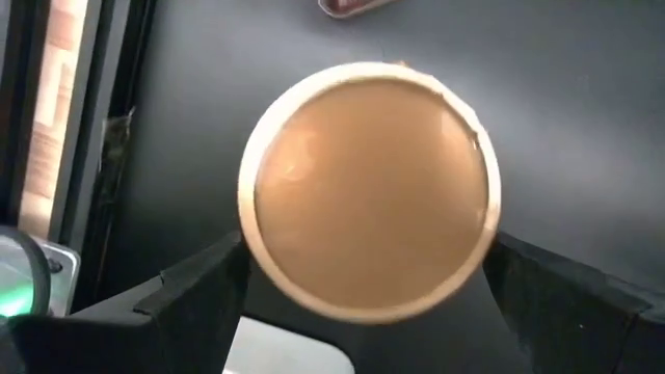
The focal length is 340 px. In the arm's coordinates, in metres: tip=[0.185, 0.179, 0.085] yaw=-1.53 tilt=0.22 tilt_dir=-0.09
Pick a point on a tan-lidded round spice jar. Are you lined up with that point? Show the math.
Tan-lidded round spice jar: pixel (370, 192)
Spot straight below the gripper: (366, 248)
Offset right in the image ≈ -0.001 m
Offset up in the image ≈ 0.021 m
Image right, in the arm's axes = (cos(yaw), sin(yaw)) = (cos(-1.53), sin(-1.53)) = (0.041, -0.999)
Image up, in the arm's axes = (-sin(yaw), cos(yaw)) = (0.999, 0.041)
Move = offset right × image right + offset up × image up = -0.001 × (0.041, -0.999) + 0.021 × (0.999, 0.041) = (0.021, 0.002) m
Goal = tip + move = (0.185, 0.179) + (0.021, 0.002) = (0.206, 0.181) m
Distance to move = √(0.021² + 0.002²) = 0.021 m
Lined up (within 0.02 m)? 0.021 ≥ 0.02, so no
